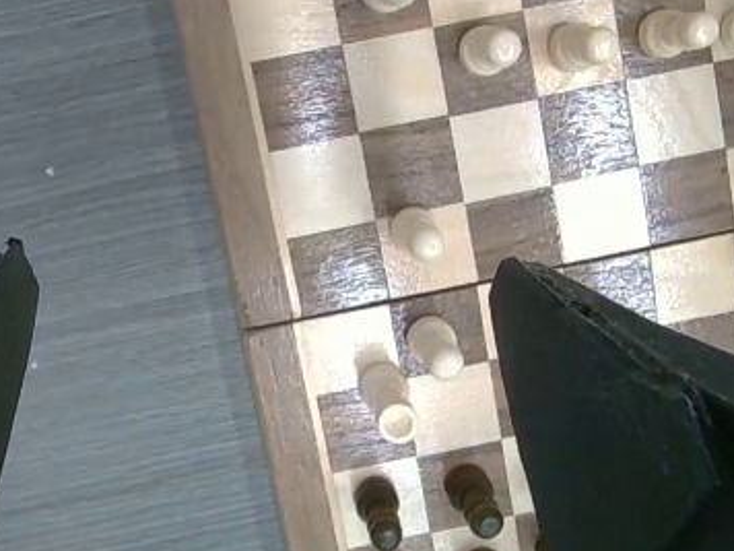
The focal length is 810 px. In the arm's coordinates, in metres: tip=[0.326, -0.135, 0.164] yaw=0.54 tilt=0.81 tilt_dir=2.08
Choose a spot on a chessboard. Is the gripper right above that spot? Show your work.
Chessboard: pixel (644, 176)
Spot straight below the gripper: (260, 211)
Error right in the picture ≈ 0.131 m
Error up in the picture ≈ 0.012 m
Picture right, in the arm's axes = (cos(yaw), sin(yaw)) = (cos(0.54), sin(0.54)) = (0.858, 0.514)
Picture up, in the arm's axes = (-sin(yaw), cos(yaw)) = (-0.514, 0.858)
Move = error right × picture right + error up × picture up = 0.131 × (0.858, 0.514) + 0.012 × (-0.514, 0.858) = (0.106, 0.078) m
Goal = tip + move = (0.326, -0.135) + (0.106, 0.078) = (0.432, -0.057) m
Distance to move = √(0.106² + 0.078²) = 0.132 m
Lined up (within 0.02 m)? 0.132 ≥ 0.02, so no
